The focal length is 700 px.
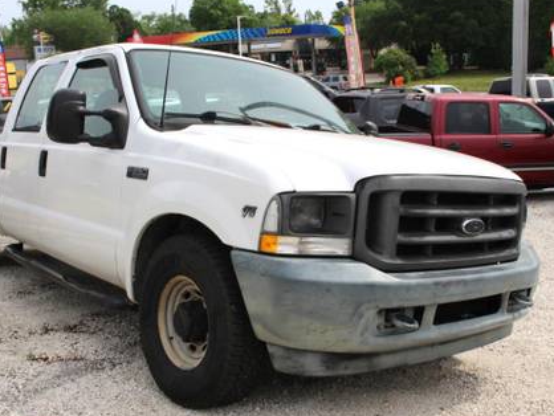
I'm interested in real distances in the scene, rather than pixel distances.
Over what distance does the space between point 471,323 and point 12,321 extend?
3.44m

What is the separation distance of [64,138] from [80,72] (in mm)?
1031

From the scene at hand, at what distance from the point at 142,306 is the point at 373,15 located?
245 ft

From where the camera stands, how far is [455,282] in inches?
133

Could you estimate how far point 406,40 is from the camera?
72485 millimetres

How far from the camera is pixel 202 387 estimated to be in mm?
3446

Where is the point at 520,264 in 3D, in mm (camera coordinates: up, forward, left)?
(-309, 3841, -1333)

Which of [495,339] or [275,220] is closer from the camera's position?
[275,220]

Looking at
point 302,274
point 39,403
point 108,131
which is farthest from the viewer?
point 108,131

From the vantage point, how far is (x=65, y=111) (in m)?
3.94

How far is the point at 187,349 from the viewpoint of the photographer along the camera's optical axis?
373 centimetres

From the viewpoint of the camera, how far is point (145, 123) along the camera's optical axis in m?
4.03

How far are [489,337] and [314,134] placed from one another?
1.52m

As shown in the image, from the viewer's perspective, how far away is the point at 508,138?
10.8 metres

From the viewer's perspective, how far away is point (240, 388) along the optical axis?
3412 millimetres

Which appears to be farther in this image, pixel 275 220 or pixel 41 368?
pixel 41 368

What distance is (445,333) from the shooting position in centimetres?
338

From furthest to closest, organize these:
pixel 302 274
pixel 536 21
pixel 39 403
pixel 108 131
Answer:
1. pixel 536 21
2. pixel 108 131
3. pixel 39 403
4. pixel 302 274

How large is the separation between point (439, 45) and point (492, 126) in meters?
59.1

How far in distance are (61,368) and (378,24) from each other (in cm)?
7381

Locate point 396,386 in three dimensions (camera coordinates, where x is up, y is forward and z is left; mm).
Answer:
(-1008, 3937, -678)

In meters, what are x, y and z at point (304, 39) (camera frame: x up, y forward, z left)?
(15.94, 66.15, -2.56)
